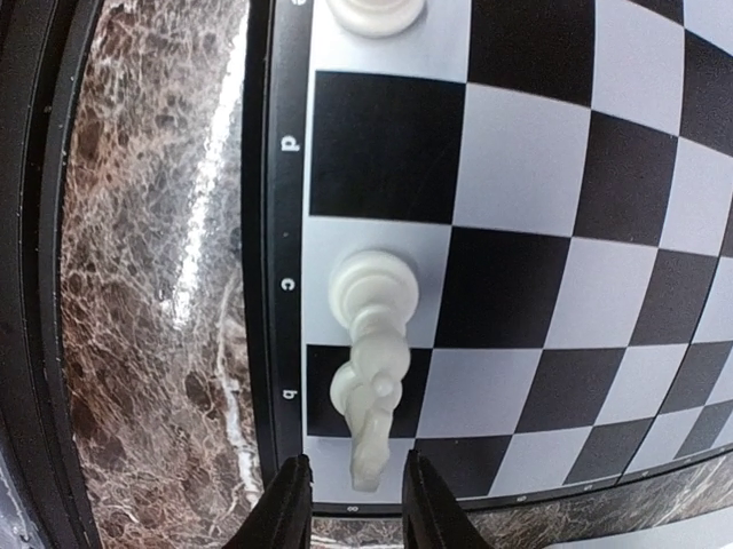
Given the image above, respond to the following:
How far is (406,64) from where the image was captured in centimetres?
7.2

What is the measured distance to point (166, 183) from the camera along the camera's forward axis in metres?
0.096

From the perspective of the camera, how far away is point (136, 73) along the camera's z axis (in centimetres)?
8.4

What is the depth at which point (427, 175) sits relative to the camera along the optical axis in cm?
8.0

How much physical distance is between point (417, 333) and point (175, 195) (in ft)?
0.239

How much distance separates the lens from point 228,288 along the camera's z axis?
0.107 meters

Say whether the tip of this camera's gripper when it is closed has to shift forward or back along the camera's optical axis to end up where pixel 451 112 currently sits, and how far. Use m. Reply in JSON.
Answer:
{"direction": "back", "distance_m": 0.018}

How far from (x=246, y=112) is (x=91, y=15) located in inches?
2.57

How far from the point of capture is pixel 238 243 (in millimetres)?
102

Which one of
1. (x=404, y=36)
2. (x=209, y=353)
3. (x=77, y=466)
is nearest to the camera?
(x=404, y=36)

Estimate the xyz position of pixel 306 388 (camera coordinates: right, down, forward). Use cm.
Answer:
(-1.3, 3.0, 9.9)

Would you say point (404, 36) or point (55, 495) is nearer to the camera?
point (404, 36)

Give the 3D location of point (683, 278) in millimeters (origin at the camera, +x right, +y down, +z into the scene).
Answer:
(99, 1, 90)

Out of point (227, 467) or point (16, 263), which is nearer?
point (16, 263)

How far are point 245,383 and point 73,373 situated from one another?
2.78 inches

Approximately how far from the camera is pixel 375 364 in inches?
2.51

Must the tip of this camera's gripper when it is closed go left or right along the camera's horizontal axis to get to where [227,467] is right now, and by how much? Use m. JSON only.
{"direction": "left", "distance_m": 0.050}

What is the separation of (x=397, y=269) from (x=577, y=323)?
0.054m

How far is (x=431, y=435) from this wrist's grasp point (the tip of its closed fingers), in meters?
0.026

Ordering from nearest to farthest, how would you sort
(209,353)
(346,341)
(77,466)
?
(346,341), (209,353), (77,466)

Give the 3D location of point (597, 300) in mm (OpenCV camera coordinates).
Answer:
(65, 7, 92)

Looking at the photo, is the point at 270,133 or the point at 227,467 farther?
the point at 227,467

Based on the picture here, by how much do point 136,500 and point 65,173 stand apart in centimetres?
14.7

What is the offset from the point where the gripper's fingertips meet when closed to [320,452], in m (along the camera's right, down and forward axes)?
(-0.011, 0.001, 0.015)

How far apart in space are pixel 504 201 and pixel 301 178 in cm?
4.5

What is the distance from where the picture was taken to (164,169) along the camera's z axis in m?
0.094

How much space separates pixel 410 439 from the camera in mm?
107
